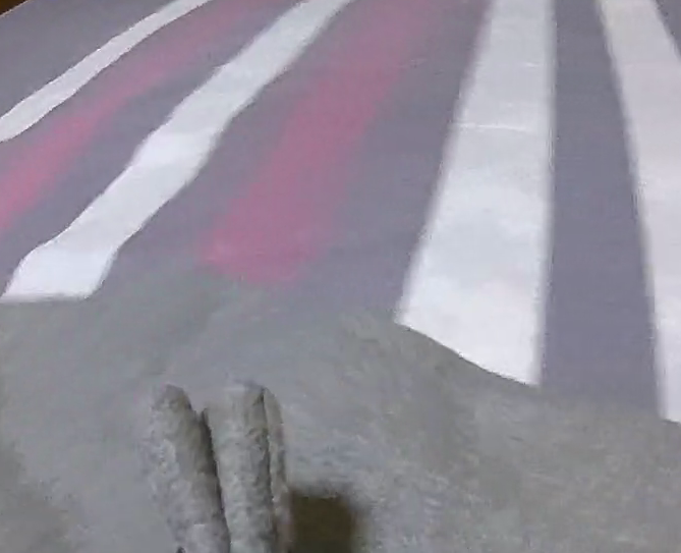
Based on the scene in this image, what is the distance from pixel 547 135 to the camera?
37.4 centimetres

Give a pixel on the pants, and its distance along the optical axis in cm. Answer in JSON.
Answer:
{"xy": [621, 509], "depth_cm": 18.7}

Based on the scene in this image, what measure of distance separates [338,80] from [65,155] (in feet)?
0.57

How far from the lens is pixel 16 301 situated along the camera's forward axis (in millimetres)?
295

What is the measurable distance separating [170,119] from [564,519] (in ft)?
1.16

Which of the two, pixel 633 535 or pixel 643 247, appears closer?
pixel 633 535

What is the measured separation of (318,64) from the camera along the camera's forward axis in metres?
0.50

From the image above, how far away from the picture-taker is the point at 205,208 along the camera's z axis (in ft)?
1.12

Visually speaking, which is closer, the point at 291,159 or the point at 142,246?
the point at 142,246

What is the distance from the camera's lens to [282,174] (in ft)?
1.20

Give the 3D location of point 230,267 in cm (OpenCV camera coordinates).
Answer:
(-4.3, -0.4, 29.6)

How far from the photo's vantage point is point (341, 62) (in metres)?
0.50

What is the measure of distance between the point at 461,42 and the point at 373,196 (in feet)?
0.76

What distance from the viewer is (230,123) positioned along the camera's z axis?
0.43 metres

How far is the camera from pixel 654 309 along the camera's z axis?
255mm

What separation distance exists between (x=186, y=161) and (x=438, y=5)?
0.32 meters

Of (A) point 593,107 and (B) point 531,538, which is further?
(A) point 593,107

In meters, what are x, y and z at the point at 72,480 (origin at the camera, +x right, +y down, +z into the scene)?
(-0.075, 0.056, 0.195)
